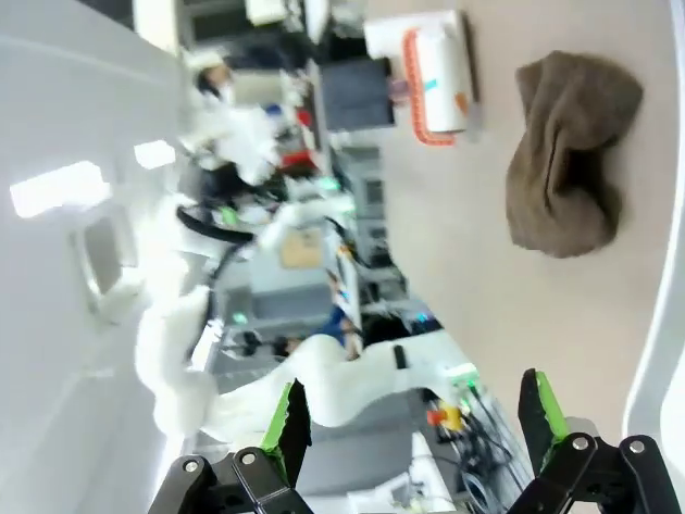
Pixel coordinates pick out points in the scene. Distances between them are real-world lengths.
the spot at pixel column 104, row 335 to the spot at pixel column 27, row 49 dist: 2.09 meters
the spot at pixel column 104, row 335 depth from viewpoint: 2.51 meters
lens-to-spot at pixel column 108, row 270 distance: 2.72 meters
camera range to the spot at pixel column 465, row 330: 0.53 meters
closer: the spot at pixel column 27, row 49 or the spot at pixel column 444, row 33: The spot at pixel column 444, row 33
the spot at pixel column 610, row 223 distance from lens: 0.23 meters
camera depth of the spot at pixel column 39, row 164: 1.91 meters
